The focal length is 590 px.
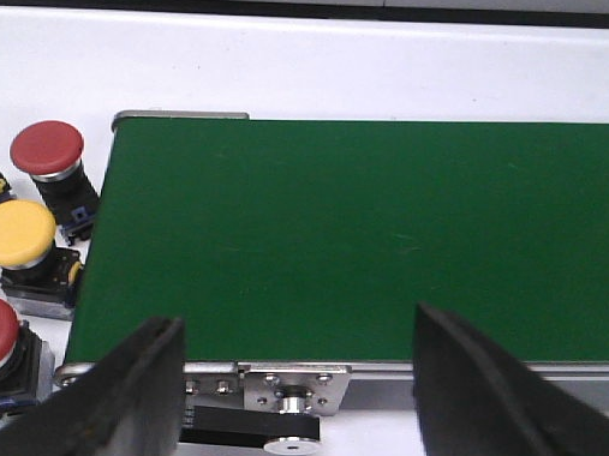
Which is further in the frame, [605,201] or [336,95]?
[336,95]

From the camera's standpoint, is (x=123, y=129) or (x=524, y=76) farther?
(x=524, y=76)

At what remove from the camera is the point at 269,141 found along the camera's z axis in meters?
0.339

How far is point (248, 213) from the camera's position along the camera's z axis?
31.1 cm

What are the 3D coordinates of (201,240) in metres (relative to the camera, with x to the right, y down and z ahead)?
(-0.053, 0.006, 0.300)

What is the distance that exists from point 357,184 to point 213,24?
250mm

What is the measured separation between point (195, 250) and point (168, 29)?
0.269m

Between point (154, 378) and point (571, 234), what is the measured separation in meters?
0.270

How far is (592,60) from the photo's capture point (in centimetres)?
49.1

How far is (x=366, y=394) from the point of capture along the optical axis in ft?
1.044

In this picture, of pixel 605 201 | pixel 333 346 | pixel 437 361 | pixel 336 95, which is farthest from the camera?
pixel 336 95

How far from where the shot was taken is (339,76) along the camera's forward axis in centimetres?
46.8

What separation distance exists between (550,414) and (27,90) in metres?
0.456

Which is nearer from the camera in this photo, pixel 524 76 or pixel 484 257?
pixel 484 257

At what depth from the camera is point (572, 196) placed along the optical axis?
12.81 inches

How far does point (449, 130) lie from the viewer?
0.348 m

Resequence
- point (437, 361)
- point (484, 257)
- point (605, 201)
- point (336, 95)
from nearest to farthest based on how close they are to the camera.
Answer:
point (437, 361)
point (484, 257)
point (605, 201)
point (336, 95)

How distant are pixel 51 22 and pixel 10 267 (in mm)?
279

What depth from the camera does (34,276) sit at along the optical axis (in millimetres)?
313

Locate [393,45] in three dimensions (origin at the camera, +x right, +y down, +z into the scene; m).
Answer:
(0.074, -0.153, 0.492)

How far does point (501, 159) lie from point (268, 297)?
0.158 m

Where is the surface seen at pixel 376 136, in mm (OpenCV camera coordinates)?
(42, -54, 343)

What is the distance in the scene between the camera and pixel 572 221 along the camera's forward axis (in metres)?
0.316
